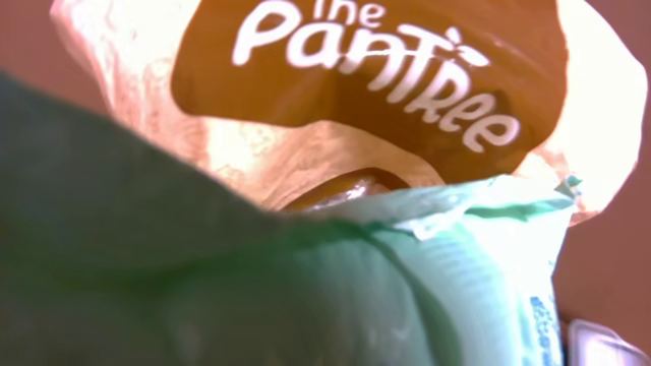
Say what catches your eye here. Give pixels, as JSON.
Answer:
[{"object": "cream pouch", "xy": [153, 92]}, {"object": "mint-green packet", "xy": [459, 285]}]

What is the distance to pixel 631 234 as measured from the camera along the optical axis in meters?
0.474

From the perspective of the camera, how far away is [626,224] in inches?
18.39

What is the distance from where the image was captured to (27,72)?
321mm

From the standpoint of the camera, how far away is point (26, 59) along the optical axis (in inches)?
12.54

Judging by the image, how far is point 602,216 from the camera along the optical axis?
475mm

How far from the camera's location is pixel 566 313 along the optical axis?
2.086 feet
